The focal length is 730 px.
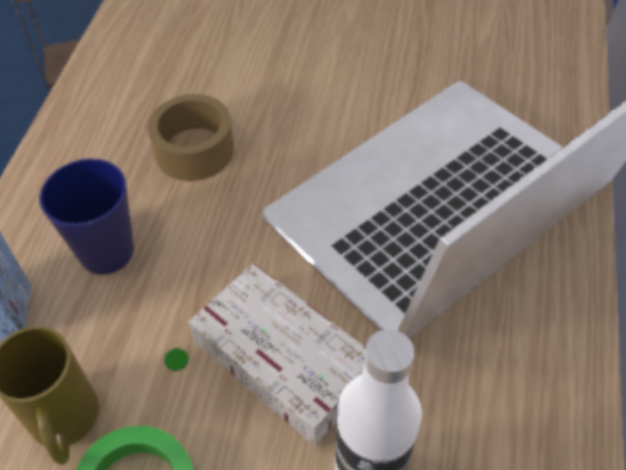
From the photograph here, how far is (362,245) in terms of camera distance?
0.79 meters

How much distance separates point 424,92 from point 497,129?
111mm

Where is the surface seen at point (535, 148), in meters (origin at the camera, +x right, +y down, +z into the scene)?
(0.251, -0.099, 0.872)

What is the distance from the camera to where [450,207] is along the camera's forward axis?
821mm

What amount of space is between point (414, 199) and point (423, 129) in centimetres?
10.8

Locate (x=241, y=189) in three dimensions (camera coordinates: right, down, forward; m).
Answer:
(-0.084, -0.054, 0.854)

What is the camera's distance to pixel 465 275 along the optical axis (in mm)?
686

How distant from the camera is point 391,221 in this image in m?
0.81

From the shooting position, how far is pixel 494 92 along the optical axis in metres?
0.94

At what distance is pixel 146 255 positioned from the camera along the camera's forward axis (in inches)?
31.41

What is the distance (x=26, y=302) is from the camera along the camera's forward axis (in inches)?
29.61

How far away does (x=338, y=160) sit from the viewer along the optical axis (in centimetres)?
86.4

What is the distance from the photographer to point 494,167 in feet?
2.81

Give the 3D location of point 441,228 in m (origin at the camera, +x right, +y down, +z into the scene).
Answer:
(0.136, -0.007, 0.803)
